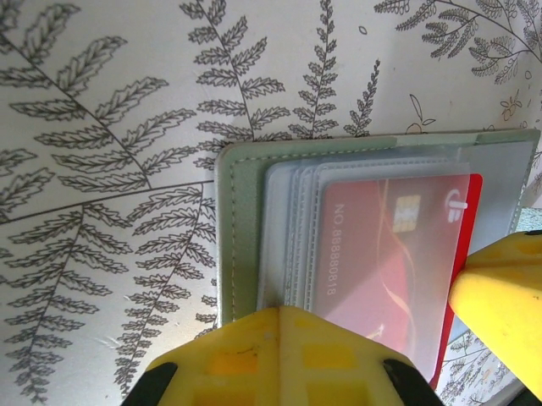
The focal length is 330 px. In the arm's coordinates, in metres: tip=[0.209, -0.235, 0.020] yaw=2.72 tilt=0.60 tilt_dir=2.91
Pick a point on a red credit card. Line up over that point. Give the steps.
Red credit card: pixel (388, 233)
Going straight down, the gripper lands at: (266, 310)
Offset right in the image ≈ 0.038 m
Offset up in the image ≈ 0.020 m
Image right, in the arm's axes = (cos(yaw), sin(yaw)) = (cos(2.72), sin(2.72)) = (-0.912, 0.409)
Image up, in the arm's axes = (-sin(yaw), cos(yaw)) = (-0.409, -0.912)
Move = offset right × image right + offset up × image up = 0.038 × (-0.912, 0.409) + 0.020 × (-0.409, -0.912) = (-0.043, -0.003) m
Goal = tip + move = (0.209, -0.235) + (-0.043, -0.003) = (0.166, -0.238) m
Length of the move = √((-0.043)² + (-0.003)²) = 0.043 m
Lined up already (within 0.02 m)? 0.043 ≥ 0.02, so no
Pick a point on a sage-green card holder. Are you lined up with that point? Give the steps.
Sage-green card holder: pixel (243, 164)
Going straight down, the gripper lands at: (266, 310)
Offset right in the image ≈ -0.007 m
Offset up in the image ≈ 0.046 m
Image right, in the arm's axes = (cos(yaw), sin(yaw)) = (cos(2.72), sin(2.72)) = (-0.912, 0.409)
Image up, in the arm's axes = (-sin(yaw), cos(yaw)) = (-0.409, -0.912)
Move = offset right × image right + offset up × image up = -0.007 × (-0.912, 0.409) + 0.046 × (-0.409, -0.912) = (-0.012, -0.045) m
Goal = tip + move = (0.209, -0.235) + (-0.012, -0.045) = (0.197, -0.280) m
Length of the move = √((-0.012)² + (-0.045)²) = 0.047 m
Lined up (within 0.02 m)? 0.047 ≥ 0.02, so no
